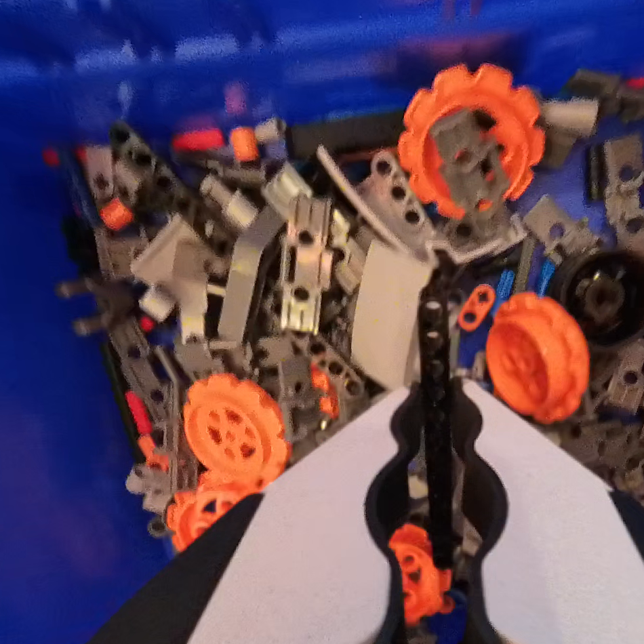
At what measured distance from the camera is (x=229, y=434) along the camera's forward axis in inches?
7.48

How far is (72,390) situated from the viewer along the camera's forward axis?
0.644ft

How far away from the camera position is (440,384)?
136 millimetres

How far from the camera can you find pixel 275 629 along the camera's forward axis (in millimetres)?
67

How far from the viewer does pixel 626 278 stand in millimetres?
163

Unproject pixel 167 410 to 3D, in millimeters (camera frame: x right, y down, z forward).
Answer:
(-52, 34, 205)

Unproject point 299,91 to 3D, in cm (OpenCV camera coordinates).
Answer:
(-0.3, -5.9, 17.1)

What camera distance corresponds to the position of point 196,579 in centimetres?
7.7

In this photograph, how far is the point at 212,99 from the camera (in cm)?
17.4

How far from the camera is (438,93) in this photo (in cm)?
15.8

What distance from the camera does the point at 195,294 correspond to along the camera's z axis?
0.197m
